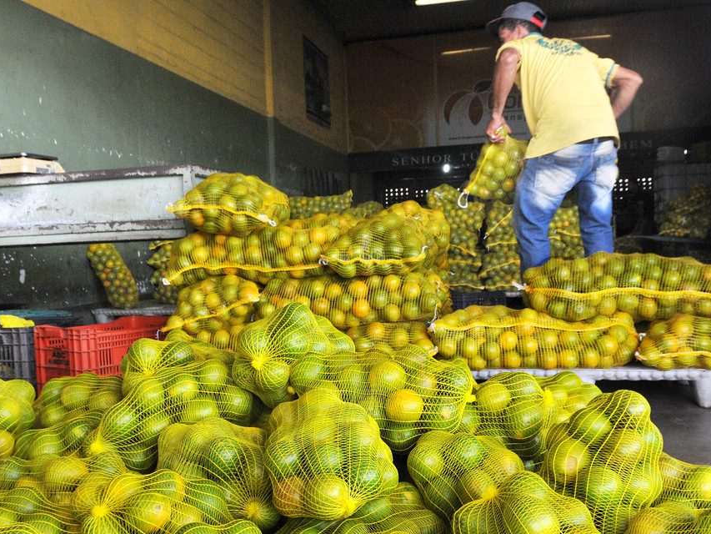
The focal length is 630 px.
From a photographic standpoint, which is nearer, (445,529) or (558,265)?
(445,529)

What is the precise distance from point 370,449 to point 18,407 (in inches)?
48.7

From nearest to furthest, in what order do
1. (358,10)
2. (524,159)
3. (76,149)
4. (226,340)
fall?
(226,340) → (524,159) → (76,149) → (358,10)

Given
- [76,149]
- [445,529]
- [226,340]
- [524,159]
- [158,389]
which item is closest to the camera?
[445,529]

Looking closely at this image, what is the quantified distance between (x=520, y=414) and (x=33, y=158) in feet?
12.7

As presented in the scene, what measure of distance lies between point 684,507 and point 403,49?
1565 cm

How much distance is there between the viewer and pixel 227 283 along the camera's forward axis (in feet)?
13.2

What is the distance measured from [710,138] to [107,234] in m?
14.0

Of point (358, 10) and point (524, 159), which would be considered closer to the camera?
point (524, 159)

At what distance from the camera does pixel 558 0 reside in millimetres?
13934

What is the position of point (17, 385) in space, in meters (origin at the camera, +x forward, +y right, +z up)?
(2.13, -1.17, -0.41)

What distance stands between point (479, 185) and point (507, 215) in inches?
101

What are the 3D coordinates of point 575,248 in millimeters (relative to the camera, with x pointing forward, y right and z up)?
(8120, 2789, 238)

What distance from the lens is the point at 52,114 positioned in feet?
20.7

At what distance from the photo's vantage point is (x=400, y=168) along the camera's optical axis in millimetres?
15064

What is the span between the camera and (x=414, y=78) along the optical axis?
52.1ft

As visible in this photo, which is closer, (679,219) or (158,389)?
(158,389)

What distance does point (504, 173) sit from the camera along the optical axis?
5.50m

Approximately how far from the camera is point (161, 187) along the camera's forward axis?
3984 millimetres

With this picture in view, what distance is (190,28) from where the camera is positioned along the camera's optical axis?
29.5ft

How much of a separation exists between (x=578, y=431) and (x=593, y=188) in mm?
3302

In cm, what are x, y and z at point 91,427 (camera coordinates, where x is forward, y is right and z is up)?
(191, -81, -49)

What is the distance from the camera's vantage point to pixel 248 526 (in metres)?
1.39
